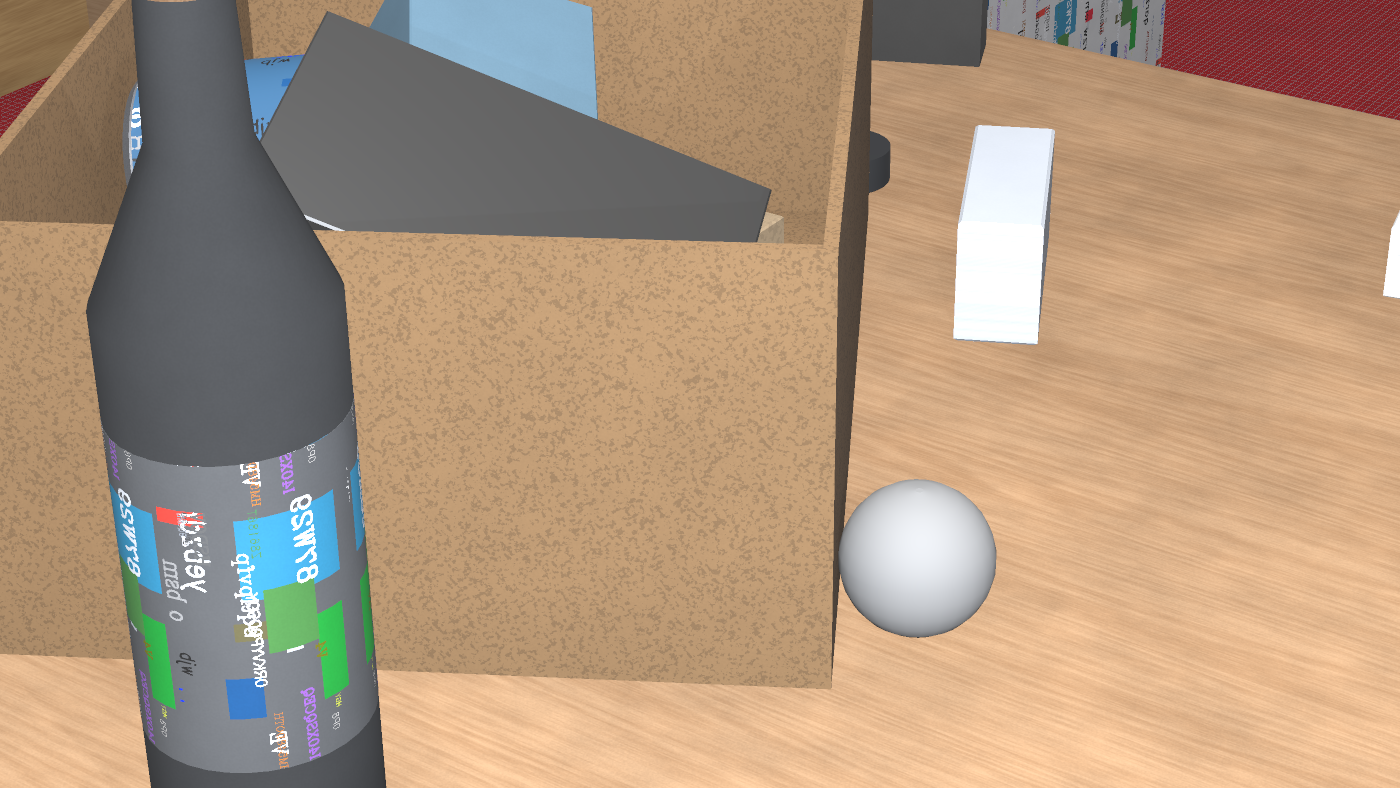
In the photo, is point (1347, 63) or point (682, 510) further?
point (1347, 63)

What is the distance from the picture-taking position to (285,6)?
1.24 metres

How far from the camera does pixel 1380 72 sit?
380.1cm

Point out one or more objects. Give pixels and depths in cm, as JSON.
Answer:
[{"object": "ball", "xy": [917, 558], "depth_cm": 91.6}]

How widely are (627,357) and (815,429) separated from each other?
67mm

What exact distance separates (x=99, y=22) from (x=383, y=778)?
1.136 feet

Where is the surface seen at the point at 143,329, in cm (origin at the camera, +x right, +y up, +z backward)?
(-15.9, 1.8, -74.9)

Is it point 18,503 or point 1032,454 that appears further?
point 1032,454

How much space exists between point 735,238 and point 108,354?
0.26 m

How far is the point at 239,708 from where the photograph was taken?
80.5 cm

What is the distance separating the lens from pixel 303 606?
2.611 feet

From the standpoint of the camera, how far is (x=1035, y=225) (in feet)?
3.68

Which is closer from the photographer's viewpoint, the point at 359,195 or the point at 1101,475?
the point at 359,195

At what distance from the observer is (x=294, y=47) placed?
125.1 cm

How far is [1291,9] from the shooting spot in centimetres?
403.3

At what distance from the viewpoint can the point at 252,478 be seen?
768mm

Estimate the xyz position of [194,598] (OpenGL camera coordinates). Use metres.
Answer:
(-0.152, -0.061, -0.787)

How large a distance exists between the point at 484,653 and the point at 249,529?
171mm
